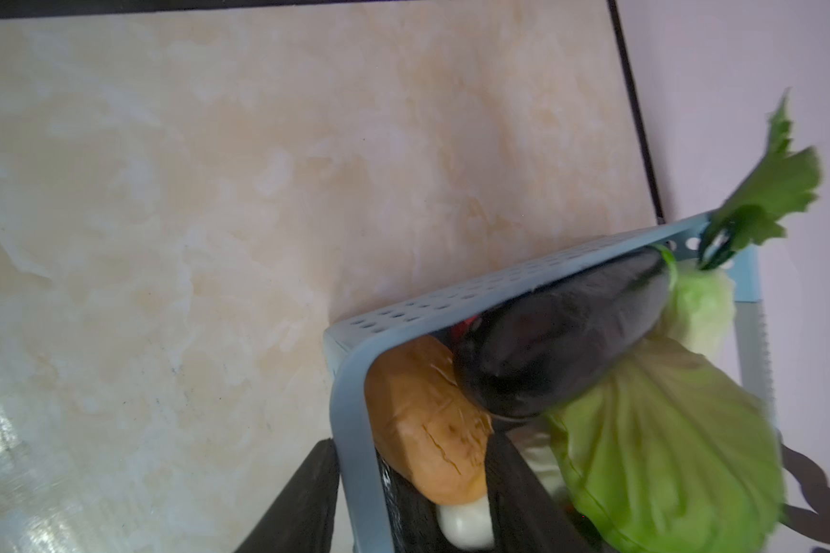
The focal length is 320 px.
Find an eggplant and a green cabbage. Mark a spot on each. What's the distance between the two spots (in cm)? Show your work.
Eggplant: at (540, 345), depth ≈ 11.2 cm
Green cabbage: at (665, 445), depth ≈ 13.0 cm
Offset in the image plane ≈ 7.1 cm
Depth offset = 13.0 - 11.2 = 1.8 cm
Distance = √(offset in the image plane² + depth offset²) = √(7.1² + 1.8²) = 7.3 cm
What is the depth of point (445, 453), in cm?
13.1
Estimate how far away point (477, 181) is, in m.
0.22
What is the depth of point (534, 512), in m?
0.06
